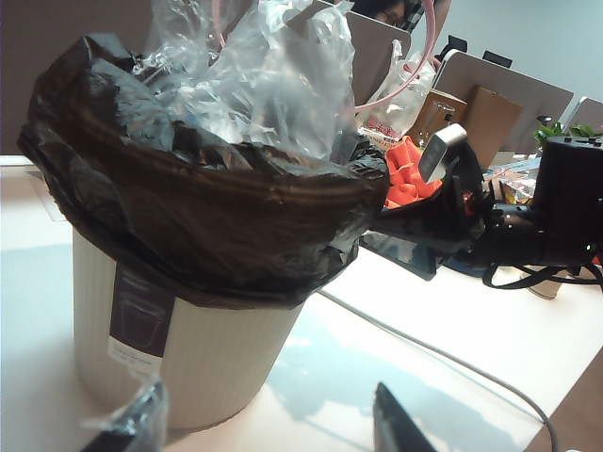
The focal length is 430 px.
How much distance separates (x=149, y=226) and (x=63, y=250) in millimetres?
351

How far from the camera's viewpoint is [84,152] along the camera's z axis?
0.23 meters

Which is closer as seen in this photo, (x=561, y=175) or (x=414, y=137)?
(x=561, y=175)

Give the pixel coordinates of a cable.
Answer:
(444,353)

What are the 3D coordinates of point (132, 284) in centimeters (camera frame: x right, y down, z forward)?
(-11.6, 3.8, 28.0)

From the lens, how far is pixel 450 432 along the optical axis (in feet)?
1.54

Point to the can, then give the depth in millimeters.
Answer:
[216,357], 322 millimeters

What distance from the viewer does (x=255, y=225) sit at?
0.24 metres

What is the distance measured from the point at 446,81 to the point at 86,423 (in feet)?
3.94

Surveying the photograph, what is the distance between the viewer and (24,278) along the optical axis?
46.4cm

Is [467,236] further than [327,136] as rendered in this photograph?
Yes

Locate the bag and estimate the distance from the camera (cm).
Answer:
(216, 206), 22.7 cm

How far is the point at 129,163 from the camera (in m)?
0.22

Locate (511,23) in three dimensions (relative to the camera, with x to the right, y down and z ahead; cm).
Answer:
(210.2, -213.5, 448.3)

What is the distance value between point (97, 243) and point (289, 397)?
0.27 metres

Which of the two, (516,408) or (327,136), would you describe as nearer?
(327,136)

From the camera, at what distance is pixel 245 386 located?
0.38m

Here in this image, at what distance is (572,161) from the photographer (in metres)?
0.34

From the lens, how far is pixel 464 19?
4.76m

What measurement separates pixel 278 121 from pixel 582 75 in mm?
4916
